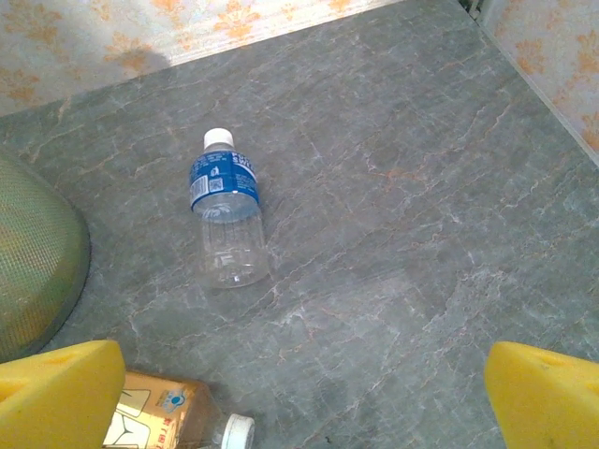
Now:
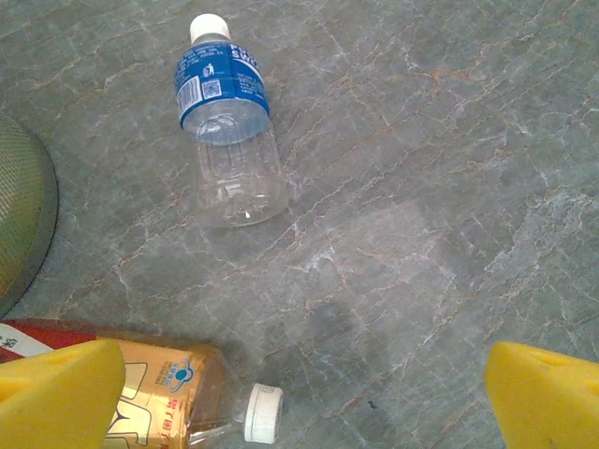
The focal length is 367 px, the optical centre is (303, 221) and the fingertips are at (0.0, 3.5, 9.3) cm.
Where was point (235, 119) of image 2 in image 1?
[232, 207]
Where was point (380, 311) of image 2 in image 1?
[338, 361]
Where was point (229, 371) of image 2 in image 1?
[214, 404]
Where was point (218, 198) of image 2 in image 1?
[215, 265]
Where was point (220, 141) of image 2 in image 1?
[219, 220]
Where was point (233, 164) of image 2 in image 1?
[227, 240]
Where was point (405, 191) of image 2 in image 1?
[362, 264]
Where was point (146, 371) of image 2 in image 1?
[149, 396]
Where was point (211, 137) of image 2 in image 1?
[213, 218]
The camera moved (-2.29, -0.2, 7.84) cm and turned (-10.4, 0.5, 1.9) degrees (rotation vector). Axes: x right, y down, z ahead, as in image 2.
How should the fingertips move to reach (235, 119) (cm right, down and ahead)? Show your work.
In image 1: (232, 207)
Lens distortion: small
Without the rotation = (232, 207) rotated by (10.4, -0.5, -1.9) degrees = (225, 142)
Shift in y = 142 - 119 = 23 px
Pixels from centre = 142 - 221 = -79 px
Depth = (focal length * move down - pixels from centre * move ahead) / shift = (367 * (-0.2) - (-79) * 7.84) / 23 = (-73.4 - (-619.36)) / 23 = 545.96 / 23 = 23.7 cm
Right of the camera = (x - centre x) * depth / focal length = (235 - 303) * 23.7 / 367 = -4.4 cm
Down from the camera = (y - centre y) * depth / focal length = (119 - 221) * 23.7 / 367 = -6.6 cm
Offset = (right, down, depth) - fingertips = (-4.4, -6.6, 23.7) - (0.0, 3.5, 9.3) = (-4.4, -10.1, 14.4) cm
Between the fingers? no
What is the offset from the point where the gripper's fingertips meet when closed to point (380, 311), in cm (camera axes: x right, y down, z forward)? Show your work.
In image 1: (338, 361)
Lens distortion: small
Without the rotation = (338, 361) rotated by (10.4, -0.5, -1.9) degrees = (336, 288)
Shift in x = 336 - 380 = -44 px
Pixels from centre = 336 - 303 = 33 px
Depth = (focal length * move right - pixels from centre * move ahead) / shift = (367 * (-2.29) - 33 * 7.84) / (-44) = (-840.43 - 258.72) / (-44) = -1099.15 / (-44) = 25.0 cm
Right of the camera = (x - centre x) * depth / focal length = (380 - 303) * 25.0 / 367 = 5.2 cm
Down from the camera = (y - centre y) * depth / focal length = (311 - 221) * 25.0 / 367 = 6.1 cm
Offset = (right, down, depth) - fingertips = (5.2, 6.1, 25.0) - (0.0, 3.5, 9.3) = (5.2, 2.6, 15.7) cm
Between the fingers? no
